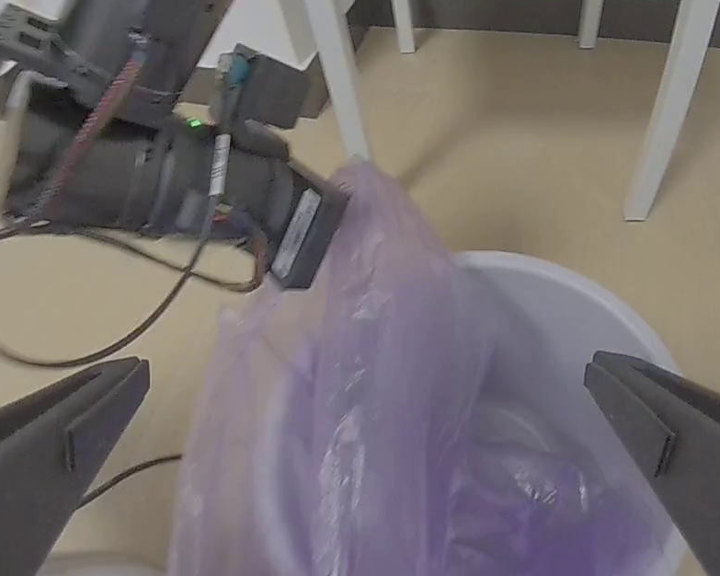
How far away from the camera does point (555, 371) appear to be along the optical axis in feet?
1.157

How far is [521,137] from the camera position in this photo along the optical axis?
643 mm

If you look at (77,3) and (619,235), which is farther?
(619,235)

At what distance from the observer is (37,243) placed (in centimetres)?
71.5

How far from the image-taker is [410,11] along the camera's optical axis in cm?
72.0

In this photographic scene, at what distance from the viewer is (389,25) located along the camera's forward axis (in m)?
0.832

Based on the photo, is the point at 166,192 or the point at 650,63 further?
the point at 650,63

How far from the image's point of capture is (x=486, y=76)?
71.9 centimetres

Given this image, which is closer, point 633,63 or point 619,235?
point 619,235

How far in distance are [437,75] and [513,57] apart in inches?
5.62

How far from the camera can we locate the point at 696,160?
56.3 cm

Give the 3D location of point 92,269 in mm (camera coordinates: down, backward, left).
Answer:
(-9, -664, 396)

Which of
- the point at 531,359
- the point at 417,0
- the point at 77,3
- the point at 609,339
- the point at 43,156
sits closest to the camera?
the point at 77,3

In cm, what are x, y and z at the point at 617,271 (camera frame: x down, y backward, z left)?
(-0.5, -52.2, -29.7)

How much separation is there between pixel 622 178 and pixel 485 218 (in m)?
0.200

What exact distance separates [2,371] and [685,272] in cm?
90.0

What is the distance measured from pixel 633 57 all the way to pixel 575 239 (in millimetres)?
404

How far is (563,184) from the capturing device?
0.592 meters

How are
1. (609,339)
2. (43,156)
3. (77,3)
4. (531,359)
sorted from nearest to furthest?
(77,3) < (43,156) < (609,339) < (531,359)

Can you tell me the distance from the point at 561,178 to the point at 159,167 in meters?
0.555

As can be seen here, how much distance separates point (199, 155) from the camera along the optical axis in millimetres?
186

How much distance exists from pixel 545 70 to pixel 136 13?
2.418 ft

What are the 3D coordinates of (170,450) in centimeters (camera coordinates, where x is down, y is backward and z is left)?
(18.7, -51.8, 20.4)
